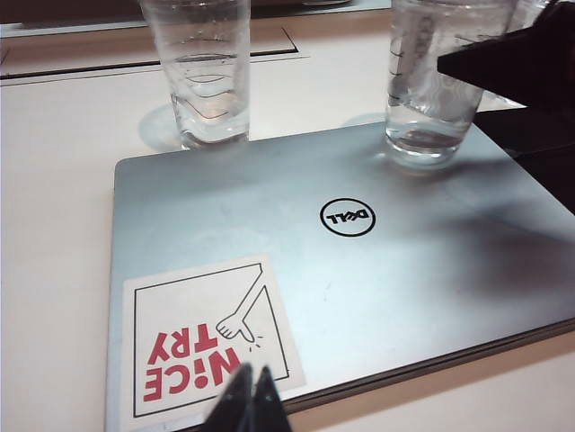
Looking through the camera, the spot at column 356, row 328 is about 23 centimetres away.
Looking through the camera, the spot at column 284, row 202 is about 30 centimetres away.
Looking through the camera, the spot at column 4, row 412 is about 21 centimetres away.
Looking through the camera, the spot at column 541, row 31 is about 24 centimetres away.
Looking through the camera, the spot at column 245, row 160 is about 34 centimetres away.
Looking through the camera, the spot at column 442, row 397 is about 22 centimetres away.
